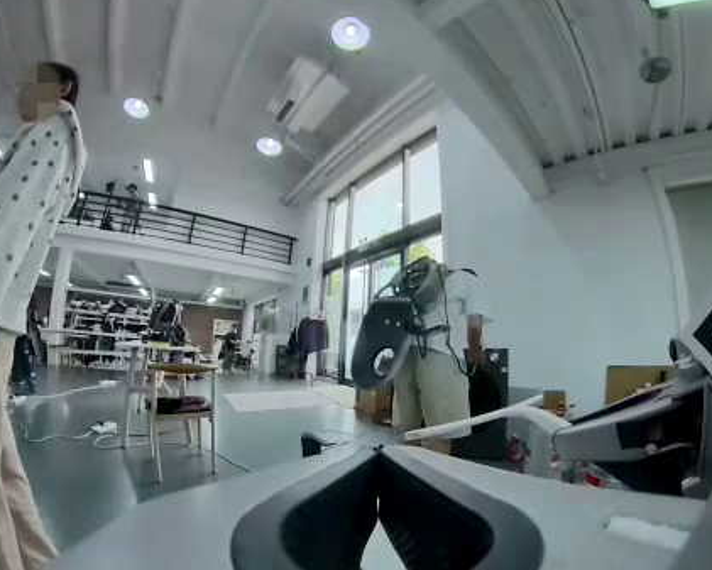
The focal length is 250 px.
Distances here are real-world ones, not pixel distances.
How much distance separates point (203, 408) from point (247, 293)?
533.8 centimetres

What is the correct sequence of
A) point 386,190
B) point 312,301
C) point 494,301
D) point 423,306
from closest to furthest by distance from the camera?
point 423,306
point 494,301
point 386,190
point 312,301

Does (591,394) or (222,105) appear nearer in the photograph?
(591,394)

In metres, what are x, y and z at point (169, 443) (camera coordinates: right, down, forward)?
(-1.429, 1.136, 1.490)

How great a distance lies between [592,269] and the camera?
5.563ft

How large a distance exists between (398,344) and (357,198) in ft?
15.21

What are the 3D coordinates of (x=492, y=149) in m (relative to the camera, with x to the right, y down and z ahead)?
(1.559, -1.635, 2.633)

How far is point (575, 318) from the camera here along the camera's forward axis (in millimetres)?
1745

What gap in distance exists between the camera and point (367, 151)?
4.62m

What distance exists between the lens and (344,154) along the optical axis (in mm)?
4953

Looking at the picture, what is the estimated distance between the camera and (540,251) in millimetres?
2095

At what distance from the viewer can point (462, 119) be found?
3056 mm

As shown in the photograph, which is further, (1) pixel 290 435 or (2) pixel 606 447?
(1) pixel 290 435

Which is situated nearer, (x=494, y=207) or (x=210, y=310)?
(x=494, y=207)

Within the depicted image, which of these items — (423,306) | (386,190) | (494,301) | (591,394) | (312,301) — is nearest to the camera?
(423,306)

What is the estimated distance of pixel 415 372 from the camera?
3.827ft

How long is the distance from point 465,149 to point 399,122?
1.65 metres

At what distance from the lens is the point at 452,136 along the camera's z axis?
3.16m

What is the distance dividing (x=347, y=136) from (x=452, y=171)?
250.4 centimetres

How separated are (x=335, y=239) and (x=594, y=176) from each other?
469.0 cm

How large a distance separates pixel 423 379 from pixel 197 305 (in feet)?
20.21

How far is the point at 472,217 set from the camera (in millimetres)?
2746

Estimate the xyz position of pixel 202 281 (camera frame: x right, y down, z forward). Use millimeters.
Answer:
(-3699, -148, 5783)
